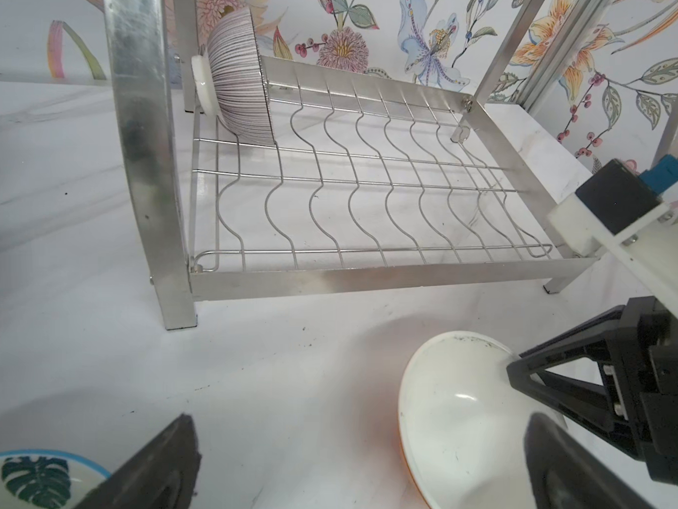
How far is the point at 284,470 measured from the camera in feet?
0.72

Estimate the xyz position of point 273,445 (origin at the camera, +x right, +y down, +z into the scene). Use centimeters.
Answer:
(-4.1, 11.6, 22.5)

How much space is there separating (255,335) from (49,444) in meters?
0.12

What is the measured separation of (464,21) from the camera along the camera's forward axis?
56.5 cm

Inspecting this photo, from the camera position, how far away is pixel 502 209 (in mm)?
433

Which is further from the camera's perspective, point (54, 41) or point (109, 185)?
point (54, 41)

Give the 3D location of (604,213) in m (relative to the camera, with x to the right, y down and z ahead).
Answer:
(0.142, -0.020, 0.167)

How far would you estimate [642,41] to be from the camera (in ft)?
1.77

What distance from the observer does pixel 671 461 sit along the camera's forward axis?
15.0cm

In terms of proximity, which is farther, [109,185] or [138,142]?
[109,185]

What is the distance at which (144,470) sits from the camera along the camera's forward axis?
78 mm

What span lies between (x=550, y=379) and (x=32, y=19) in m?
0.58

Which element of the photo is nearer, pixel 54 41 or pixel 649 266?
pixel 649 266

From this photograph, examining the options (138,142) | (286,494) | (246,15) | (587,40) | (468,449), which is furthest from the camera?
(587,40)

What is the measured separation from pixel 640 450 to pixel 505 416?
93mm

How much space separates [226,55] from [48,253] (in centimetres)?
19.6

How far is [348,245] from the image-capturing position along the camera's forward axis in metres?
0.34

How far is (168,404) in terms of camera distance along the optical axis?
22.6 cm

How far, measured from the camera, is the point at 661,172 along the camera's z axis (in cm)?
16.4

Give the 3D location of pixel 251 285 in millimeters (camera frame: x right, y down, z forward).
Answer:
(-56, 18, 223)

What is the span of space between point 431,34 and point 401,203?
1.180 feet

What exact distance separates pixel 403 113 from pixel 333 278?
30.4 centimetres

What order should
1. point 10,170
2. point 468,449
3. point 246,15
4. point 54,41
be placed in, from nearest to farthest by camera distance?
point 468,449 < point 246,15 < point 10,170 < point 54,41
